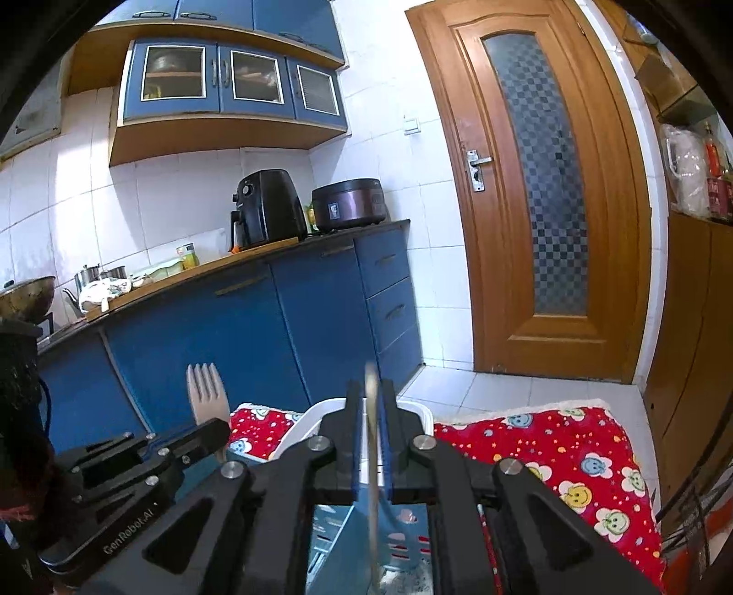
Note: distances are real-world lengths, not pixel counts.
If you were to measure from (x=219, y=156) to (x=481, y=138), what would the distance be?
113.9 cm

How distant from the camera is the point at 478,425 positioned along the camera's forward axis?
0.947 feet

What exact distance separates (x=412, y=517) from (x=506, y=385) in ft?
4.195

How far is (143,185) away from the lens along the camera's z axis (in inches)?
28.87

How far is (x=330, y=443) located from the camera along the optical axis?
7.4 cm

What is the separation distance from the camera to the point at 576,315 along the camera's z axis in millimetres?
976

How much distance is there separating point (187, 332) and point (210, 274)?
0.142 metres

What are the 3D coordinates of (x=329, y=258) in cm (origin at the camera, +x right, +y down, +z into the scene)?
(-12.5, -19.5, 89.7)

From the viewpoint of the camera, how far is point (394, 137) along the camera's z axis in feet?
3.720

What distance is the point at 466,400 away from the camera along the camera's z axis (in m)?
1.192

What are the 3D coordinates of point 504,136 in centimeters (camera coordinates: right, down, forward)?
(55.3, -73.4, 85.9)

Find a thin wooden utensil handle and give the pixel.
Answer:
(370,458)

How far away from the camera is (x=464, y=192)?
1.055 m

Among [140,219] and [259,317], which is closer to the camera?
[259,317]

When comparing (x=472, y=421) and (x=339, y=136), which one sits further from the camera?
(x=339, y=136)

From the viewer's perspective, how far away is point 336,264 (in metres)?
0.927

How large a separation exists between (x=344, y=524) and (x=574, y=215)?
1.219 metres

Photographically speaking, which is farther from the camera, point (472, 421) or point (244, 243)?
point (244, 243)
